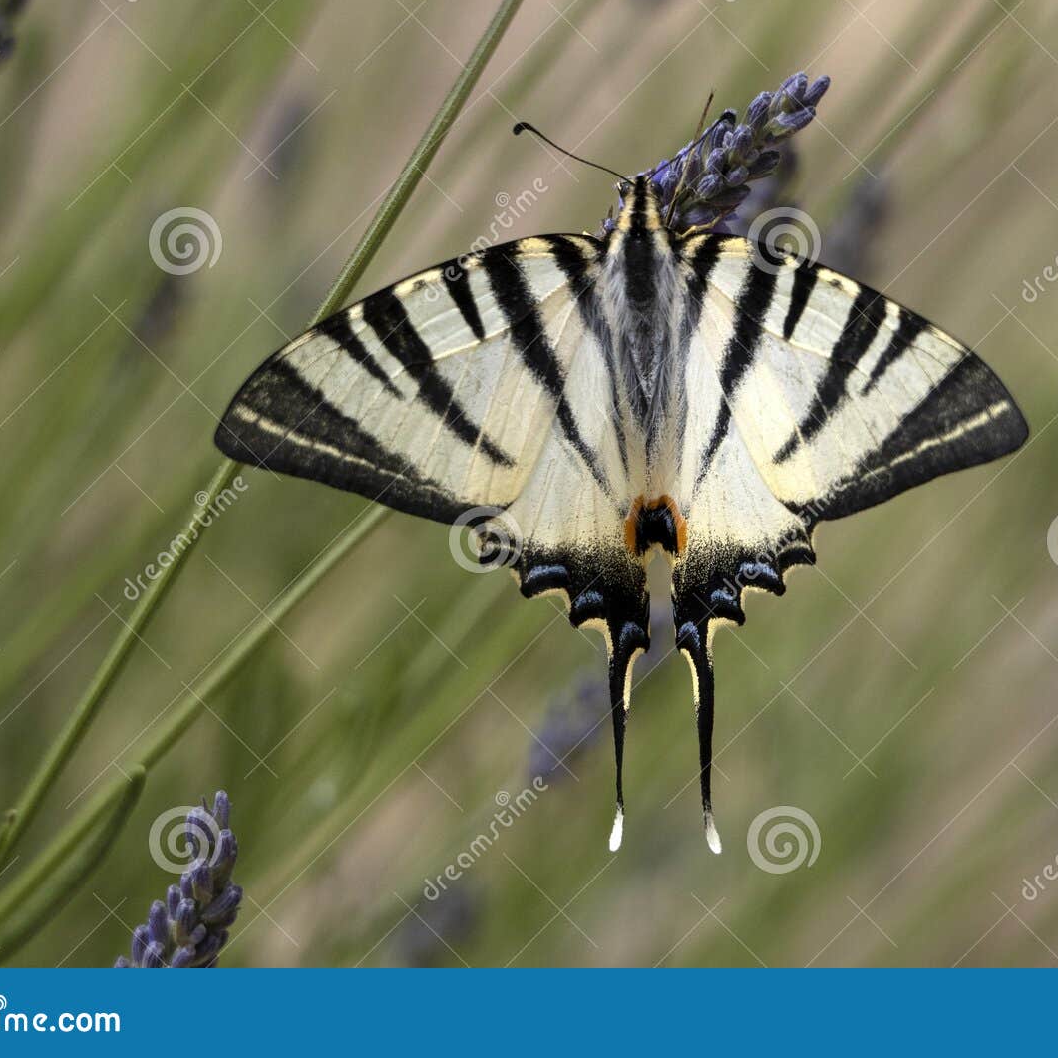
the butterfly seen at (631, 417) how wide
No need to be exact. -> around 0.07 meters
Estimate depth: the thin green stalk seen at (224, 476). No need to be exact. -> around 0.15 meters
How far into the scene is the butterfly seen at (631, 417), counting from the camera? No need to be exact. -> around 0.19 meters
